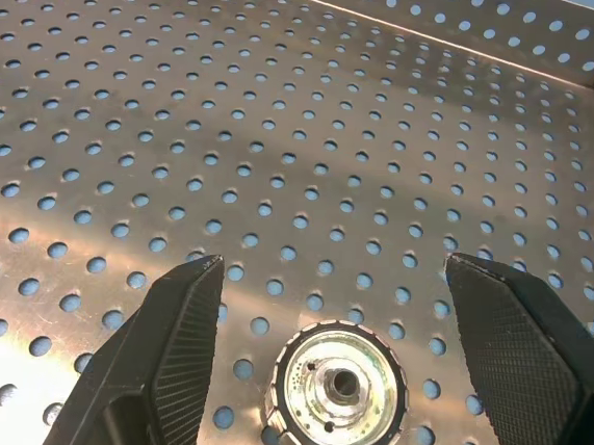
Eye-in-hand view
What's the distance from my viewpoint to point column 121, row 303? Roughly is fine.
around 16 cm
What's the distance from my viewpoint to point column 204, row 168? Roughly is fine.
around 20 cm
What's the distance from my viewpoint to point column 292, row 293? Roughly is fine.
around 17 cm
What's the distance from my viewpoint to point column 559, row 195? Roughly is fine.
around 24 cm
What's the distance from my viewpoint to point column 380, row 42? Roughly is fine.
around 29 cm
